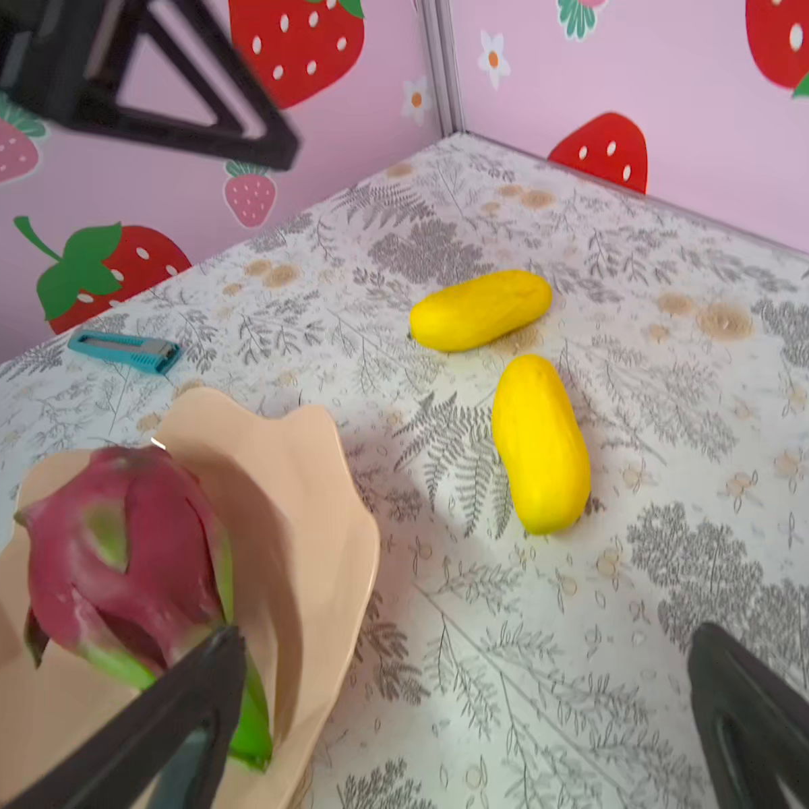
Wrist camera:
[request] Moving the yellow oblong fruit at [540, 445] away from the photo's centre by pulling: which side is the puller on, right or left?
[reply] Right.
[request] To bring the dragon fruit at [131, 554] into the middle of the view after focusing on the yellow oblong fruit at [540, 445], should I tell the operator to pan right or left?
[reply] Left.
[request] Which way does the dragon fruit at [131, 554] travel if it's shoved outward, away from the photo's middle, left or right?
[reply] Left.
